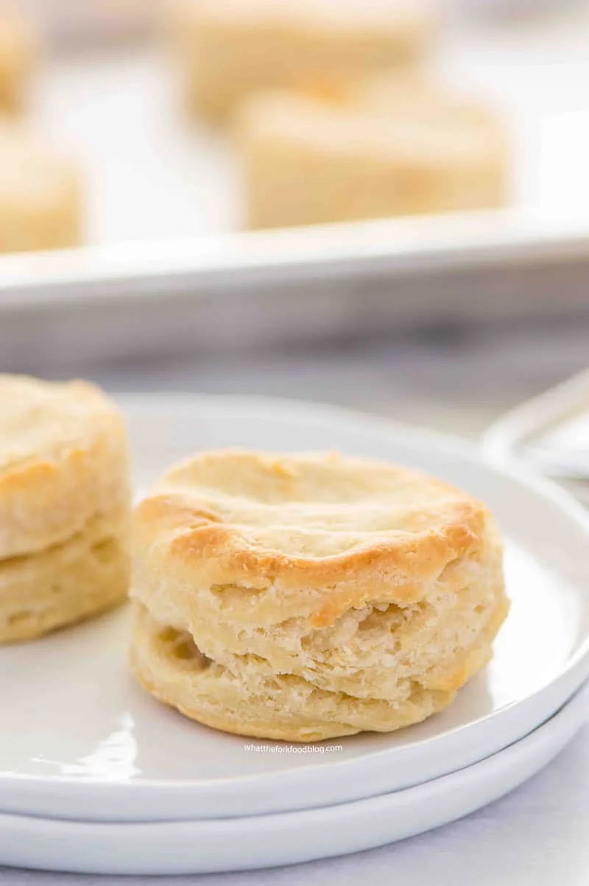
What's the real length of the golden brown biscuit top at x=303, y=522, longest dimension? 6 cm
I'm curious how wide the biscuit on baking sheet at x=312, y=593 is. 6 cm
